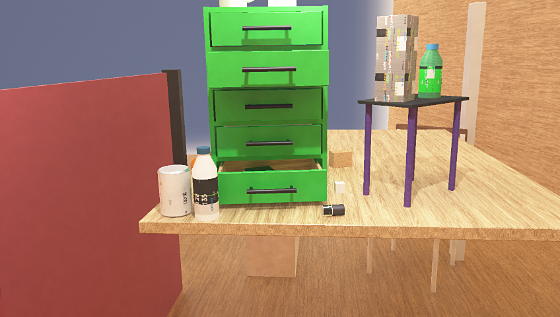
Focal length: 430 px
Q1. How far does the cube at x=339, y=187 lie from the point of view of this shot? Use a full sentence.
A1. The z-distance from the camera to the cube at x=339, y=187 is 3.8 ft.

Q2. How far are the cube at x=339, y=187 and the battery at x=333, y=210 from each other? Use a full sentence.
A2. The segment joining the cube at x=339, y=187 and the battery at x=333, y=210 has a length of 0.6 ft.

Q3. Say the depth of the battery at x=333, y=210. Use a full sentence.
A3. The range from the camera to the battery at x=333, y=210 is 3.2 ft.

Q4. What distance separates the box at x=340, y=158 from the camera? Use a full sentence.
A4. Along the camera's viewing axis, the box at x=340, y=158 is 4.6 ft out.

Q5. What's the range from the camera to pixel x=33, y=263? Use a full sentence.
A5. Pixel x=33, y=263 lies at roughly 3.8 ft from the camera.

